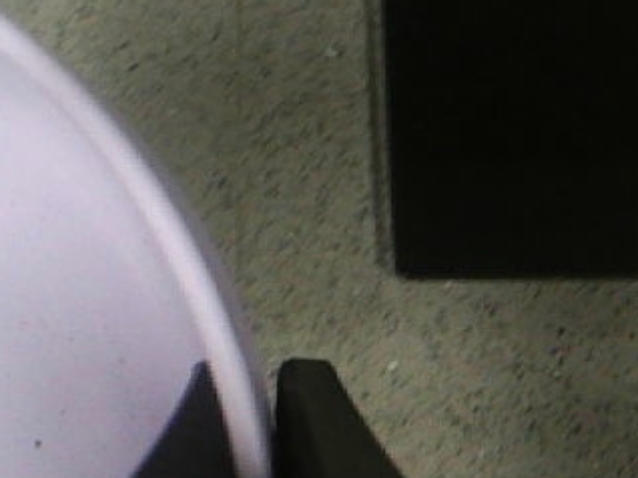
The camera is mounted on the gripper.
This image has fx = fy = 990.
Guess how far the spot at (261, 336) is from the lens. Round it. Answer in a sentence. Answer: It's roughly 37cm from the lens.
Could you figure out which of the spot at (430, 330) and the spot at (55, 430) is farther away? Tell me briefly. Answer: Farther: the spot at (430, 330)
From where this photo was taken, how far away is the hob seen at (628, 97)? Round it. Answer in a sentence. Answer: I'd say 41cm.
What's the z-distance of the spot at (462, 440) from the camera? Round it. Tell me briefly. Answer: 36cm, roughly.
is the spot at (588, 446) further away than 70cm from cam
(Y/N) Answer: N.
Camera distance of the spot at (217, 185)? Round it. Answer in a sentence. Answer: It's roughly 39cm from the lens.
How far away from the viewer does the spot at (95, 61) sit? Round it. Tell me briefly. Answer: Estimated at 40cm.
